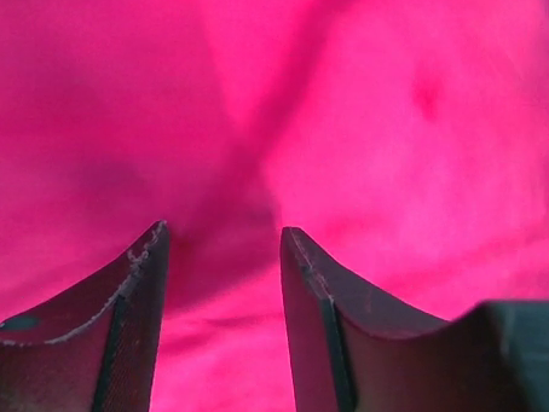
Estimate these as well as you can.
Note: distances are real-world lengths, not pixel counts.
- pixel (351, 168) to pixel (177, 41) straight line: 7.4 cm
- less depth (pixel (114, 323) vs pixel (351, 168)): pixel (114, 323)
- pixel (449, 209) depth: 19.1 cm
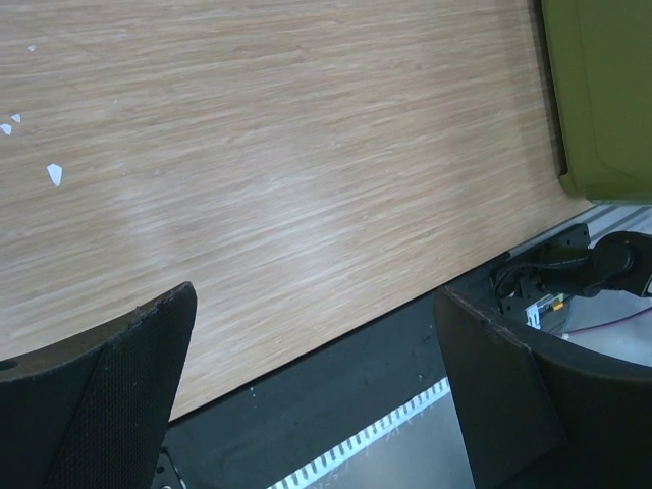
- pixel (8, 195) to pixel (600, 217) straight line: 73.0 cm
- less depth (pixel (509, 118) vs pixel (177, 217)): pixel (177, 217)
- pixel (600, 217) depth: 61.2 cm
